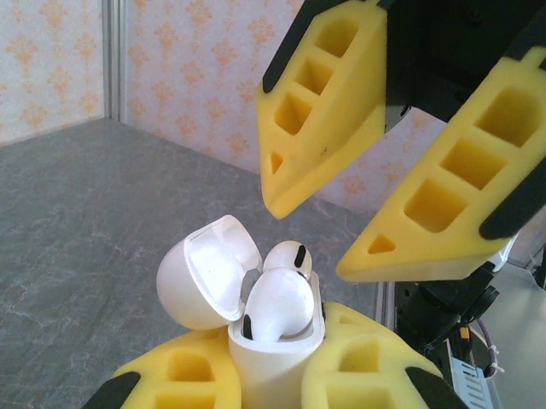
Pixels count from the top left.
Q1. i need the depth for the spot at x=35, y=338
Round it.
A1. 0.34m

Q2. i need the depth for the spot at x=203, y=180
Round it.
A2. 0.68m

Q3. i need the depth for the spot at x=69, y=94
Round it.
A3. 0.73m

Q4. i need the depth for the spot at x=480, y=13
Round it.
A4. 0.09m

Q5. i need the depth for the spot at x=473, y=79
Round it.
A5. 0.11m

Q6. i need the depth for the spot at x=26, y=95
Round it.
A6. 0.64m

